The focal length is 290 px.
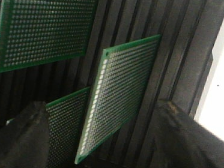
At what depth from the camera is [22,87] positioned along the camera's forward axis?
0.728 ft

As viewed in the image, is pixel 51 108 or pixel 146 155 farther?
pixel 146 155

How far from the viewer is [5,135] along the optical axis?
0.09 meters

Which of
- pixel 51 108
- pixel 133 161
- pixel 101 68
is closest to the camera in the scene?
pixel 101 68

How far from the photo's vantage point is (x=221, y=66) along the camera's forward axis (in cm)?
22.3

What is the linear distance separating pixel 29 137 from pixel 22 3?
0.07 m

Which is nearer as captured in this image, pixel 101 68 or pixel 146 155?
pixel 101 68

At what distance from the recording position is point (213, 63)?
223mm

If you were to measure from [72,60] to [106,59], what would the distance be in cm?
8.0

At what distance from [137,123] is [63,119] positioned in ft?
0.17

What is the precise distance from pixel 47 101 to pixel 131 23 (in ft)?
0.28

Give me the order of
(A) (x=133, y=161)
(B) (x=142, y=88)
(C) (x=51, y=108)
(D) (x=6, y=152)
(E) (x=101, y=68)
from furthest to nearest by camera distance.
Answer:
(A) (x=133, y=161) > (B) (x=142, y=88) > (C) (x=51, y=108) > (E) (x=101, y=68) > (D) (x=6, y=152)

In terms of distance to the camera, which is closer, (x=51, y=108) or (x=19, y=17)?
(x=19, y=17)

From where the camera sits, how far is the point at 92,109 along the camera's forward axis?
14.0cm

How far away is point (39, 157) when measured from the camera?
10.9cm

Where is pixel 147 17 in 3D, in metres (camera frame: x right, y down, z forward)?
(0.023, -0.043, 0.190)

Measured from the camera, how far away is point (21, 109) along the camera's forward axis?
0.749 feet

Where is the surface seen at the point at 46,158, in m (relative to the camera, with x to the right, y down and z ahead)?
(-0.026, 0.029, 0.121)

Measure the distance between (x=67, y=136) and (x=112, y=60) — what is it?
92 mm

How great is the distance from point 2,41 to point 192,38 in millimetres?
117

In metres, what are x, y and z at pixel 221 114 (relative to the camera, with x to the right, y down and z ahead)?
(0.082, 0.023, 0.231)

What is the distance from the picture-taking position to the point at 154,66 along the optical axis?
7.88 inches

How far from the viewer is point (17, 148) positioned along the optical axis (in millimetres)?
87
